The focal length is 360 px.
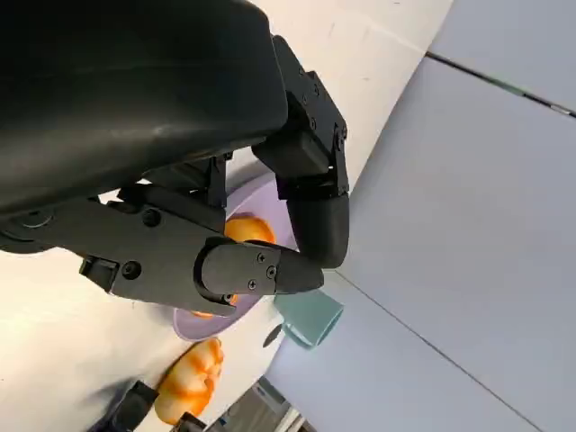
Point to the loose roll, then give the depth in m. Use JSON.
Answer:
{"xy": [188, 389], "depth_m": 0.376}

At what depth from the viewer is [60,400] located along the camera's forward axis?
286 millimetres

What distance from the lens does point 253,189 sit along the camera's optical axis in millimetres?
282

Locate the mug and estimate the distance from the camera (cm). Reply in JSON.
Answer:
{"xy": [308, 317], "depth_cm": 53.0}

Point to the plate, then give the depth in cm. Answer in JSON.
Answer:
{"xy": [193, 326], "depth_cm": 33.9}

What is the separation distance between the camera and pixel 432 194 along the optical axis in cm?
53.8

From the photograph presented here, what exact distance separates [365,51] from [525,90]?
0.230 m

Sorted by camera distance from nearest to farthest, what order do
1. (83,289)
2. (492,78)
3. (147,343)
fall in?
1. (83,289)
2. (147,343)
3. (492,78)

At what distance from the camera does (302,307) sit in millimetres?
538

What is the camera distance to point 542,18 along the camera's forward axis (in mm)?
424

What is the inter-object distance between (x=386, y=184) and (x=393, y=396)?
15.12 inches

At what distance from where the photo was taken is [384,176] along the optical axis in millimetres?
577

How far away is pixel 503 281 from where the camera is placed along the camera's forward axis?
503 millimetres

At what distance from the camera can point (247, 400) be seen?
77.65 inches

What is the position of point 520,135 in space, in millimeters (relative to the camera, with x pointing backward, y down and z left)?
(-461, -108, -299)

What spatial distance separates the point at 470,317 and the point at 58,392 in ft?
1.725

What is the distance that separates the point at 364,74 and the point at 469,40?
7.23 inches

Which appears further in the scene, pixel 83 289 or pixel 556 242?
pixel 556 242

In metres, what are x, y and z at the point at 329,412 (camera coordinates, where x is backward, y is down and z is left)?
(-0.727, 0.405, -0.076)
